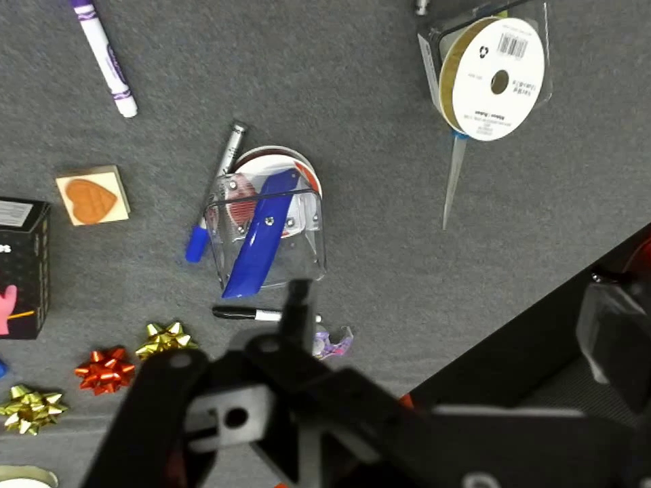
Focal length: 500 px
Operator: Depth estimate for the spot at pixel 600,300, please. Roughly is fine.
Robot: 14 cm
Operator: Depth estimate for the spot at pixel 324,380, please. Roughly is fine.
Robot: 10 cm
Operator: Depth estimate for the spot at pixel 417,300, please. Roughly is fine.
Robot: 68 cm
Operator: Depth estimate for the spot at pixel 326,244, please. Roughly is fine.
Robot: 60 cm
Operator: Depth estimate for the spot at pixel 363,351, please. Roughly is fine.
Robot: 71 cm
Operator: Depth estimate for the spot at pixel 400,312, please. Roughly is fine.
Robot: 68 cm
